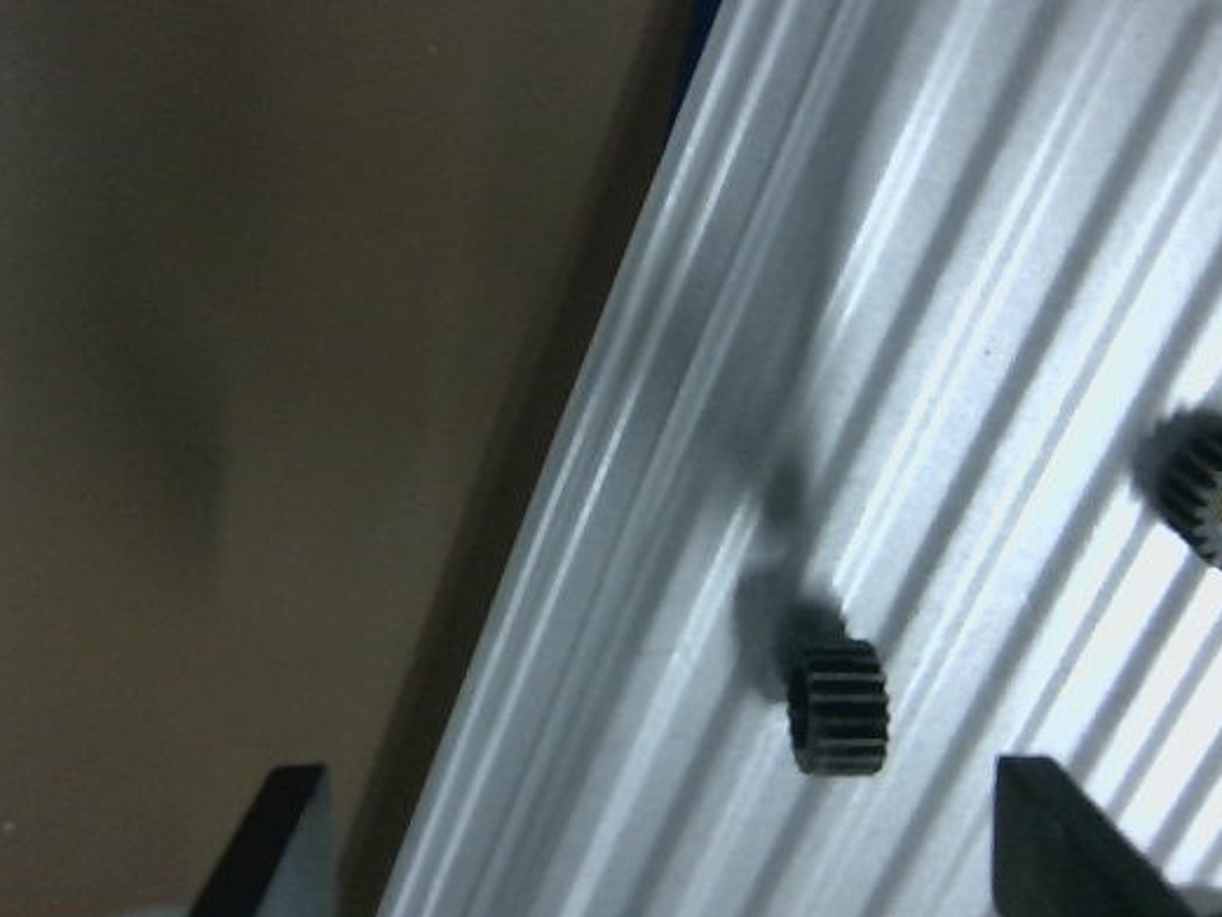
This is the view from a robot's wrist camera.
> Can I get the width of the small black toothed bearing gear at (838,693) in inches? Answer in JSON.
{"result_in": 0.6}
> camera to the small black toothed bearing gear at (838,693) distance pls
(Unit: inches) Answer in JSON.
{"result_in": 6.9}
